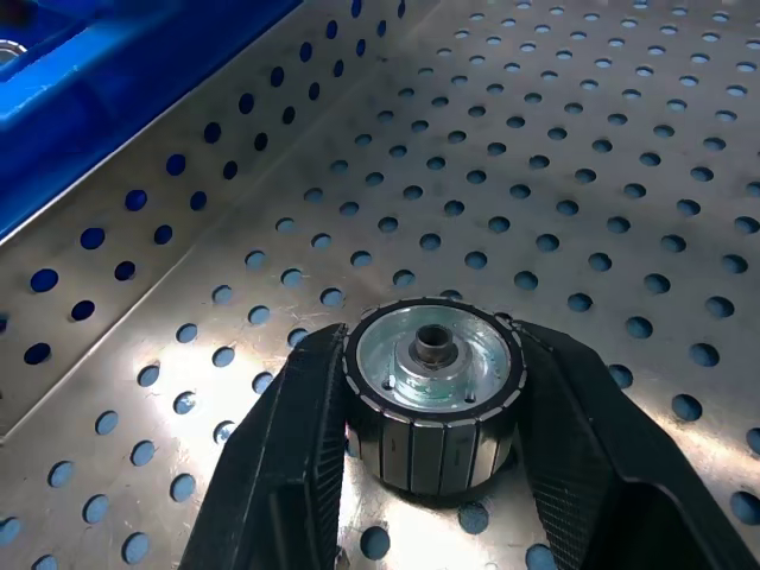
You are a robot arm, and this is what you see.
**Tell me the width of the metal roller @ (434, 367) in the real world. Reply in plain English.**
The metal roller @ (434, 367): about 2.9 cm.

